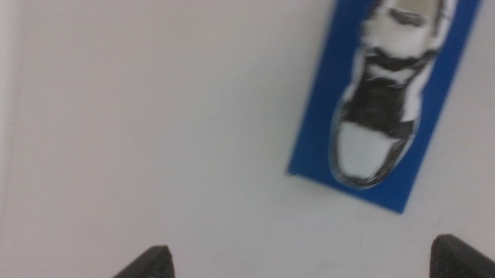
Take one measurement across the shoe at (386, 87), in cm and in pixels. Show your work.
Physical size: about 4.9 cm
Edges: (352, 77), (420, 98)
Size in the image = sqrt((420 - 352)^2 + (98 - 77)^2) = 71 px
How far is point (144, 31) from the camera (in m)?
0.366
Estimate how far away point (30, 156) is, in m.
0.409
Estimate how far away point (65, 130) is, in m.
0.396
